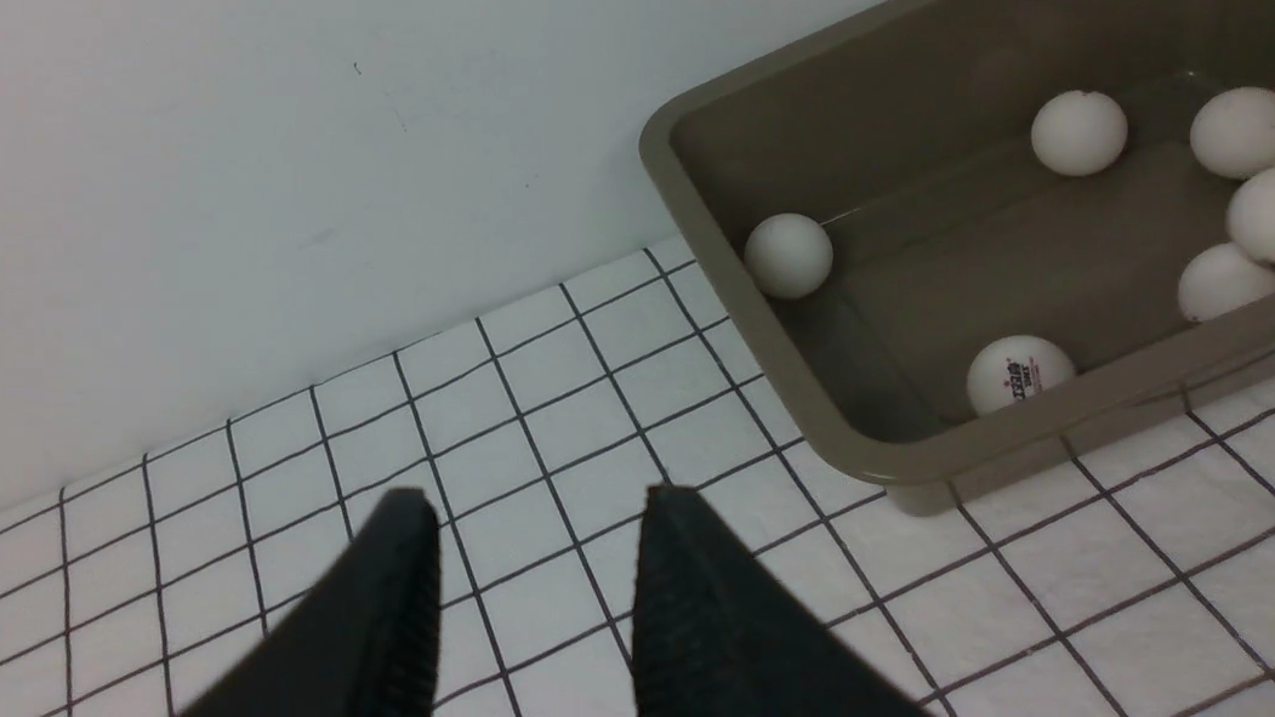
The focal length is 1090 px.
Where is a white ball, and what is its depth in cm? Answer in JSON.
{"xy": [786, 257], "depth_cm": 50.2}
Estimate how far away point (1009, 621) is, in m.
0.401
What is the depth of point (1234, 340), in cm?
35.2
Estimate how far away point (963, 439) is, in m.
0.354
